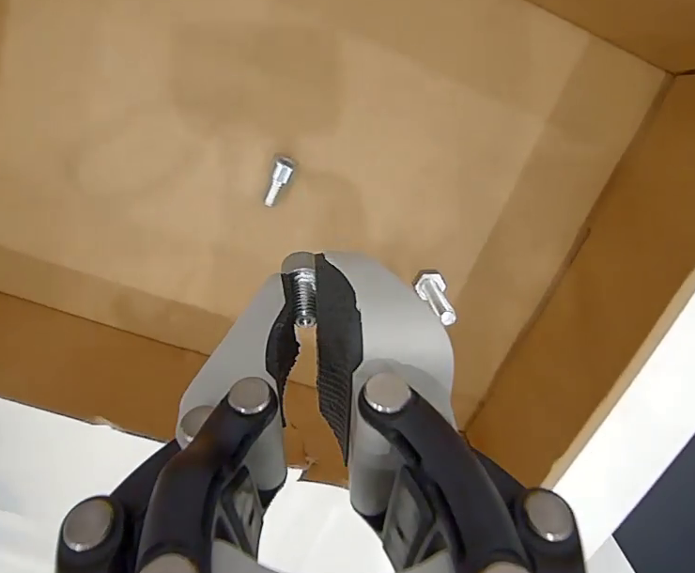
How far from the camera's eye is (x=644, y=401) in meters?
0.257

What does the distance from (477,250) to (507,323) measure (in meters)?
0.044

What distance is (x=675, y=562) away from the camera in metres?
0.821

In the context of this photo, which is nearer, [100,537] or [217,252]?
[100,537]

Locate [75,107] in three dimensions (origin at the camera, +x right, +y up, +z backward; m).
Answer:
(-0.117, 0.076, -0.187)

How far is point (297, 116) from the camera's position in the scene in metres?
0.191

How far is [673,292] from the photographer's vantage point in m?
0.157

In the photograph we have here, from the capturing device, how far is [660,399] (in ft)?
0.842

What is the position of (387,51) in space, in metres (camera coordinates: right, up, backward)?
(0.014, 0.096, -0.183)

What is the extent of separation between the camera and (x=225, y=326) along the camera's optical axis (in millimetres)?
227

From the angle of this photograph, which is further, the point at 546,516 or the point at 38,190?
the point at 38,190

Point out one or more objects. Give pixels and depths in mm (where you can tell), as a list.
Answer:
- hex-head bolt [436, 298]
- short socket-head bolt [278, 178]: 195 mm

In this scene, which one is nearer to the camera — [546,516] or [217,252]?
[546,516]

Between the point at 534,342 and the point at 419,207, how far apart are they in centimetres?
8.9

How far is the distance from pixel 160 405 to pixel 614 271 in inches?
7.92

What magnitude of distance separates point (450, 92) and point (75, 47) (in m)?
0.155

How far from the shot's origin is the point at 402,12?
17.7cm

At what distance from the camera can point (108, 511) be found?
0.070 m
